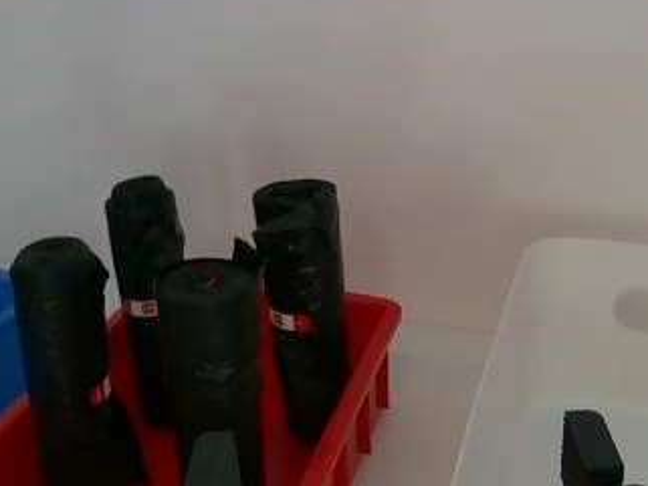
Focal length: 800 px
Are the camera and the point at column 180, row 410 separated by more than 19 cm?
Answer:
yes
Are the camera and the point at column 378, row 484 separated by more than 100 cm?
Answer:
no
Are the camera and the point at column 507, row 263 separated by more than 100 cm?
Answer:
no
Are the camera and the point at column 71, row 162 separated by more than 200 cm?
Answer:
no
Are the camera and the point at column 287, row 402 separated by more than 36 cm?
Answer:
yes
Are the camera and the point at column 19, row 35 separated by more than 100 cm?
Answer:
no
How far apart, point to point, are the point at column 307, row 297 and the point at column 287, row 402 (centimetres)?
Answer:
7.6
